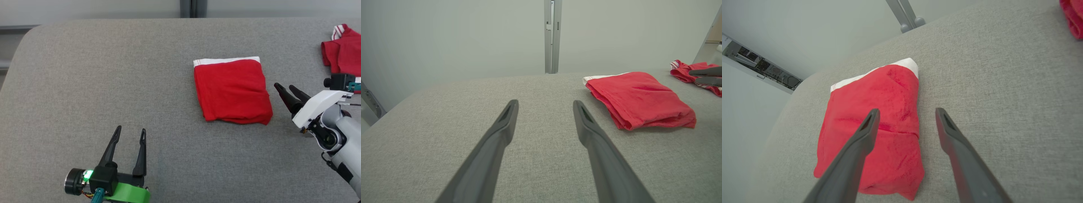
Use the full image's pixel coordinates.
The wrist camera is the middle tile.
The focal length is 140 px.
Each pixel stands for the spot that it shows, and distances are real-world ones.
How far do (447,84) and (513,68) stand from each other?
38.0 cm

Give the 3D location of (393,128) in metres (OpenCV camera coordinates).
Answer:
(-0.306, 0.066, 0.270)

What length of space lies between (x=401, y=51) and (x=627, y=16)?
3.738 ft

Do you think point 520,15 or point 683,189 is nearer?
point 683,189

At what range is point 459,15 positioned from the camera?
23.50 inches

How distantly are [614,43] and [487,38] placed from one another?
669mm

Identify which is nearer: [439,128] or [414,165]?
[414,165]

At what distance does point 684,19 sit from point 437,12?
1.265 metres

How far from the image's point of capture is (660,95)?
255mm

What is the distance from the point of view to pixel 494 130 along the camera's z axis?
7.6 cm

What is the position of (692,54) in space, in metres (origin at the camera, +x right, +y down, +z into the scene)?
(0.988, -0.275, 0.845)

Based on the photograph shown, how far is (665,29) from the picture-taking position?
0.738 metres

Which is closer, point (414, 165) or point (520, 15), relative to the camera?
point (414, 165)

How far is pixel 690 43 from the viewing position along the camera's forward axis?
80.0 centimetres

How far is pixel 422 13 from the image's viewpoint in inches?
22.43

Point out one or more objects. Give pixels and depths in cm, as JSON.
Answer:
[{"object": "red garment", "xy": [640, 98], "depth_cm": 24.9}]

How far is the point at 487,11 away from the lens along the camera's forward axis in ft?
1.975

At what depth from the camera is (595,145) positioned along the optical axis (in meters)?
0.077
